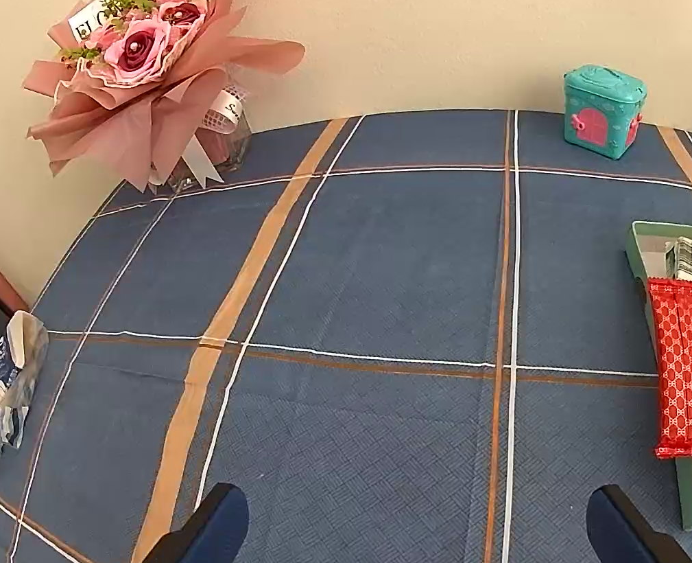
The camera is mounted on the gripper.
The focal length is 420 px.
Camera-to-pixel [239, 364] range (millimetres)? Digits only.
317
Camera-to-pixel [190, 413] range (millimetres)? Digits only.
299
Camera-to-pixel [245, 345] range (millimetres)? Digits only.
329
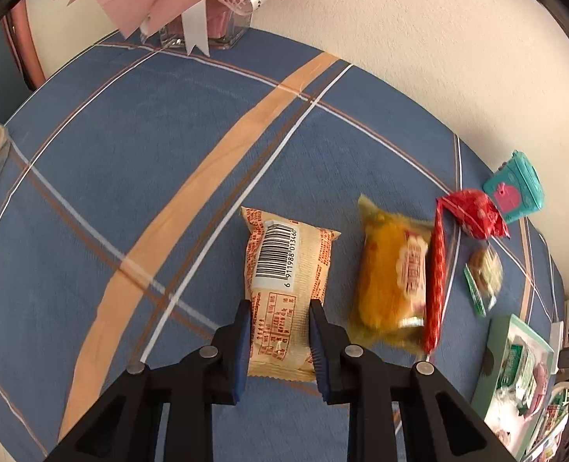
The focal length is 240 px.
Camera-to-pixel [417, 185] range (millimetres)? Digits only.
218
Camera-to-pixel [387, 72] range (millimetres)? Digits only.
281
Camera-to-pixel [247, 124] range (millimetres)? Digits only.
198
